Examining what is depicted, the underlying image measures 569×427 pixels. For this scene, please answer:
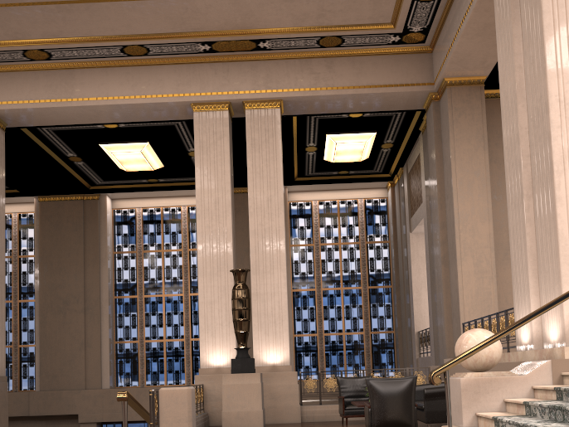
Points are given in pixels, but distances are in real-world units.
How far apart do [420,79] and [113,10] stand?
19.4ft

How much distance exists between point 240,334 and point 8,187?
11.4 m

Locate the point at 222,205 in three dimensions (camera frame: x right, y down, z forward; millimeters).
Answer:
(-1216, -150, 14518)

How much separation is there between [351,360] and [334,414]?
7.63 m

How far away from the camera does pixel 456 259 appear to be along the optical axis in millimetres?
13503

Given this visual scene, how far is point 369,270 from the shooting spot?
21569 millimetres

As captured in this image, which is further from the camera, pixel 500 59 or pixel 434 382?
pixel 500 59

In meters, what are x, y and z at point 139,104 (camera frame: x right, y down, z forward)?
(-2.87, -2.13, 14.91)

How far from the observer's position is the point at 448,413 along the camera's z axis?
6.77 meters

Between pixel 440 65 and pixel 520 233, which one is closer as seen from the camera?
pixel 520 233

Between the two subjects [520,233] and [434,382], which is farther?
[520,233]

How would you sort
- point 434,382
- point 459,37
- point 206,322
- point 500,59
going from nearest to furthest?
point 434,382 → point 500,59 → point 459,37 → point 206,322

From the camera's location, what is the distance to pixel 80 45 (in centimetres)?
1428

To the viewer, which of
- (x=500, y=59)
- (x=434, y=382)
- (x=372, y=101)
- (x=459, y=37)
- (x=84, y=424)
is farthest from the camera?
(x=84, y=424)

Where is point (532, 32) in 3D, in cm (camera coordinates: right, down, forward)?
(280, -202, 858)

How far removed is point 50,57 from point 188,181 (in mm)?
7050

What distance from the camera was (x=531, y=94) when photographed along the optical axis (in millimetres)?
8637

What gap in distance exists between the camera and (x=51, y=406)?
19924 mm

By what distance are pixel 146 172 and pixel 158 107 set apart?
5.30m

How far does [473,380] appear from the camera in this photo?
24.3 feet

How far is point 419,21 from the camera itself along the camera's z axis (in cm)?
1387

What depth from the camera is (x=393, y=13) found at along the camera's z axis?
1372cm

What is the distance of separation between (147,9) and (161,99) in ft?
6.67
